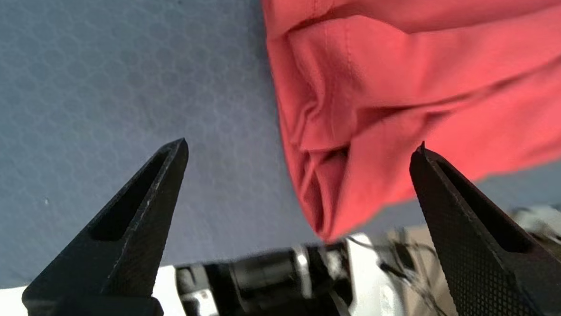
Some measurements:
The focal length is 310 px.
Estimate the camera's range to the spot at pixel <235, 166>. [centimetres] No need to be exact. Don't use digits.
Seventeen centimetres
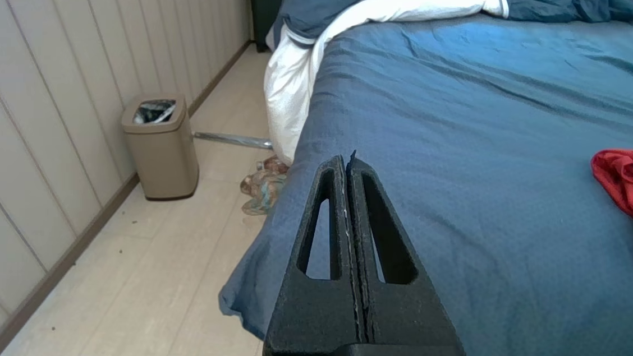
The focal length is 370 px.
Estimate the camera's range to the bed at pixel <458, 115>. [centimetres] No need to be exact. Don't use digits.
Fifty-three centimetres
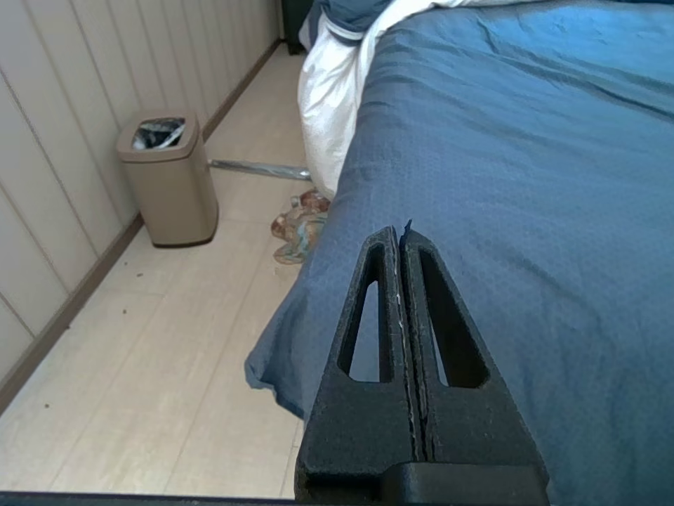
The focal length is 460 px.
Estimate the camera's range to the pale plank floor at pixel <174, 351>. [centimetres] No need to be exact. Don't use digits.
Ninety-one centimetres
